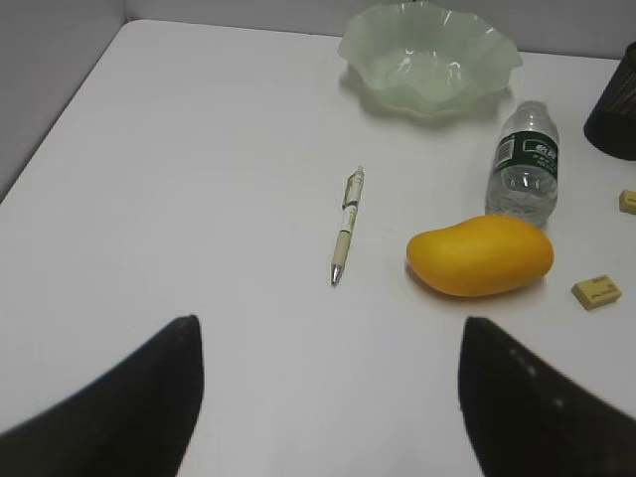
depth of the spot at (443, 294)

It's roughly 16.3 inches from the lens.

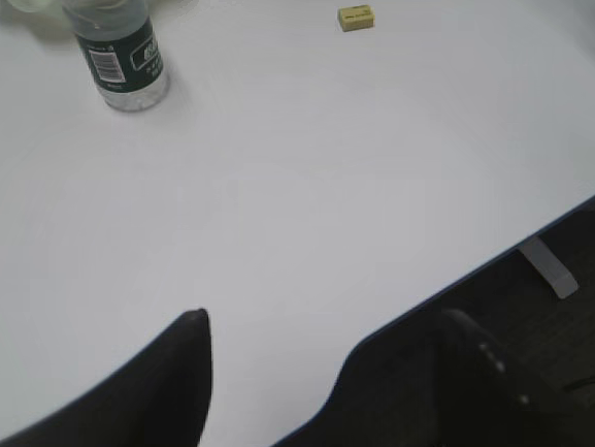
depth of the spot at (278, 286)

It's roughly 13.9 inches from the lens.

